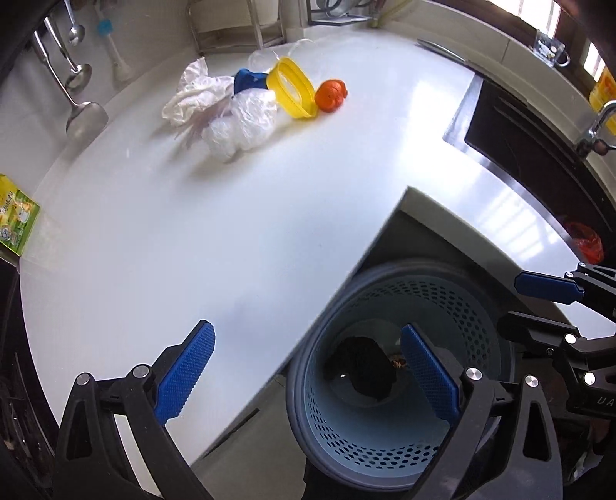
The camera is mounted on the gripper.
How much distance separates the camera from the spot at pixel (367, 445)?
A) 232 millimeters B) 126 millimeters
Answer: A
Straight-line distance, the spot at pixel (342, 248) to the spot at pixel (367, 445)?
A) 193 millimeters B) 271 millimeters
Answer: B
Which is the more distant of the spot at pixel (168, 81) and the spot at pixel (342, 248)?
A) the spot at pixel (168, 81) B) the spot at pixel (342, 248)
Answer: A
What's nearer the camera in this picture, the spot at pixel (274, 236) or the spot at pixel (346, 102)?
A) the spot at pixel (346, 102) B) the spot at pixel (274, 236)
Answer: B
